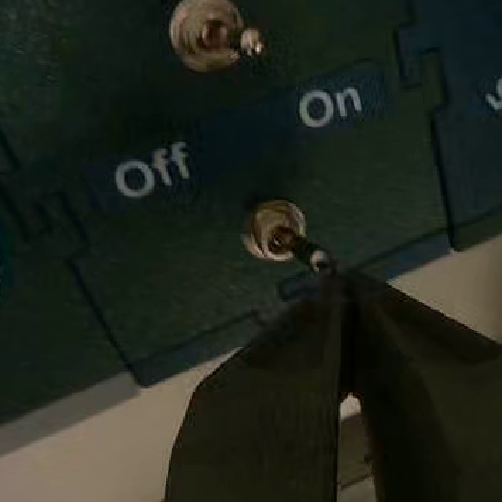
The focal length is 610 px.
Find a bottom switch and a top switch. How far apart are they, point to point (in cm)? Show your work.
Bottom switch: at (279, 234), depth ≈ 15.9 cm
Top switch: at (206, 30), depth ≈ 13.7 cm
Gap in the image plane ≈ 5.0 cm
Depth gap = 15.9 - 13.7 = 2.2 cm
Straight-line distance = √(gap in the image plane² + depth gap²) = √(5.0² + 2.2²) = 5.5 cm
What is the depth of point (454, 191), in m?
0.176
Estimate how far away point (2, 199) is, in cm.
13.6
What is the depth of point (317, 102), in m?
0.153
